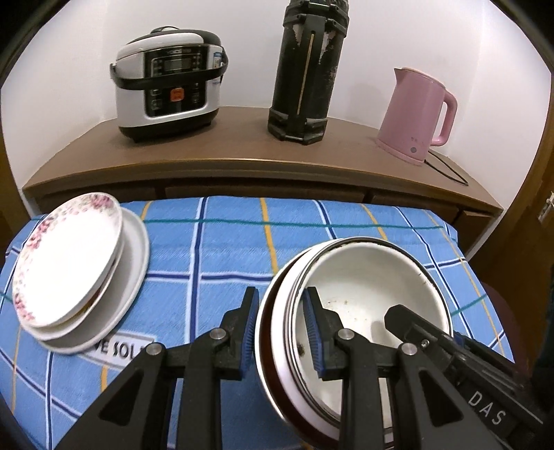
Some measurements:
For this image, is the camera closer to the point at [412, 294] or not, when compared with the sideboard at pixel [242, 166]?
Yep.
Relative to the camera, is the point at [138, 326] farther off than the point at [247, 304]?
Yep.
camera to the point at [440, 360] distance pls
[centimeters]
6.6cm.
